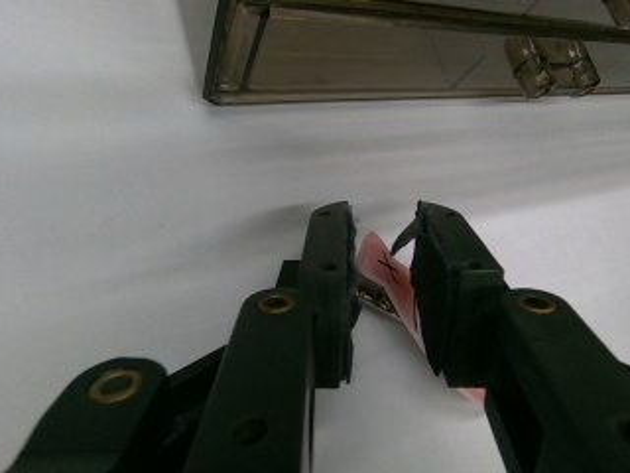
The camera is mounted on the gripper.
Please identify which of point (x=597, y=361) and point (x=73, y=184) is nearest the camera.
[1] point (x=597, y=361)
[2] point (x=73, y=184)
Answer: [1] point (x=597, y=361)
Quick one: point (x=489, y=215) nearer the lens than the small flat pink tag at (x=384, y=269)?
[1] Yes
[2] No
Answer: [2] No
How far does point (x=445, y=422) lie from the point of view of this shot?
[1] 109 mm
[2] 239 mm
[3] 162 mm
Answer: [1] 109 mm
What's the range from the camera to point (x=457, y=62)?
[1] 65 mm
[2] 123 mm
Answer: [2] 123 mm
